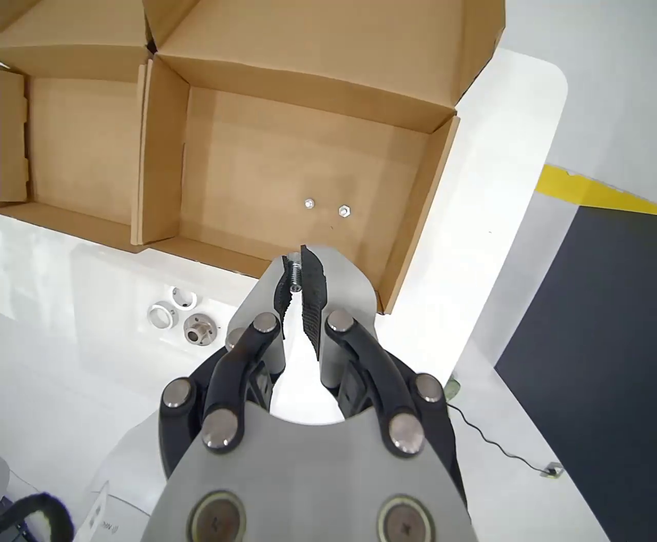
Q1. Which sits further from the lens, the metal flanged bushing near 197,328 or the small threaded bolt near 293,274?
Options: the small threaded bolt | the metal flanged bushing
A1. the metal flanged bushing

